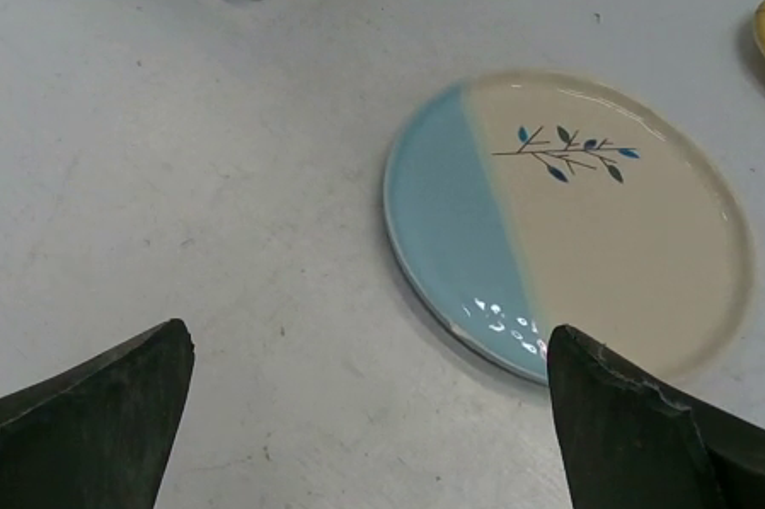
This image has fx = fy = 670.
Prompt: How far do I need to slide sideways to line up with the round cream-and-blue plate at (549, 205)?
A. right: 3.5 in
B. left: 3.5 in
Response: A.

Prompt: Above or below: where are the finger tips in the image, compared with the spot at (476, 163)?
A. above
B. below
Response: B.

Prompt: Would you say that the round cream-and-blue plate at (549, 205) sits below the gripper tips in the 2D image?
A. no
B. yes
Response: A.

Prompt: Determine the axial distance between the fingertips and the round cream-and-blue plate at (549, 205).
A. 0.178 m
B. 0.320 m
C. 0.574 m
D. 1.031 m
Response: A.

